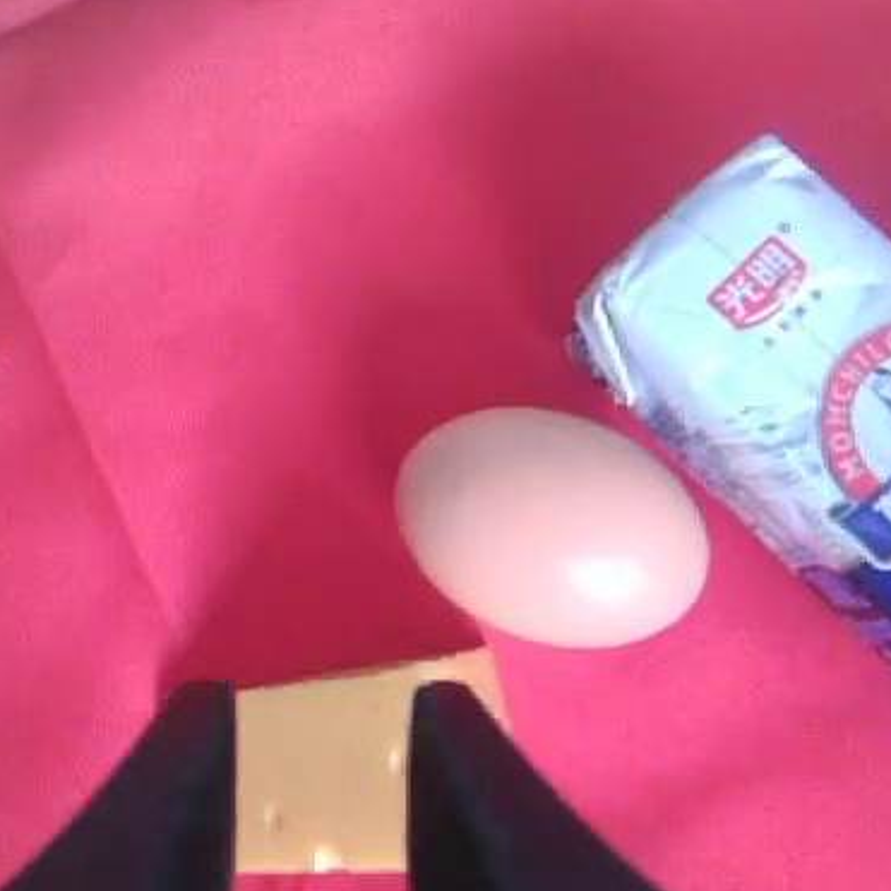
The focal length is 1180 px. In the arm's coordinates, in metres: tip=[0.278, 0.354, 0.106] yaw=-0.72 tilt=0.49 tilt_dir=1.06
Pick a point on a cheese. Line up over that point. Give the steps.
Cheese: pixel (327, 784)
Spot straight below the gripper: (369, 694)
Error right in the image ≈ -0.007 m
Error up in the image ≈ -0.016 m
Image right, in the arm's axes = (cos(yaw), sin(yaw)) = (cos(-0.72), sin(-0.72)) = (0.752, -0.659)
Image up, in the arm's axes = (-sin(yaw), cos(yaw)) = (0.659, 0.752)
Move = error right × image right + error up × image up = -0.007 × (0.752, -0.659) + (-0.016) × (0.659, 0.752) = (-0.016, -0.007) m
New position = tip + move = (0.278, 0.354) + (-0.016, -0.007) = (0.262, 0.347) m
Length of the move = √((-0.016)² + (-0.007)²) = 0.017 m
Lined up to begin with (within 0.02 m)? 0.017 < 0.02, so yes
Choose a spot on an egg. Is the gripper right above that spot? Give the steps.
Egg: pixel (551, 524)
Spot straight below the gripper: (369, 694)
Error right in the image ≈ 0.032 m
Error up in the image ≈ 0.031 m
Image right, in the arm's axes = (cos(yaw), sin(yaw)) = (cos(-0.72), sin(-0.72)) = (0.752, -0.659)
Image up, in the arm's axes = (-sin(yaw), cos(yaw)) = (0.659, 0.752)
Move = error right × image right + error up × image up = 0.032 × (0.752, -0.659) + 0.031 × (0.659, 0.752) = (0.044, 0.002) m
New position = tip + move = (0.278, 0.354) + (0.044, 0.002) = (0.322, 0.356) m
Length of the move = √(0.044² + 0.002²) = 0.044 m
Lined up (within 0.02 m)? 0.044 ≥ 0.02, so no
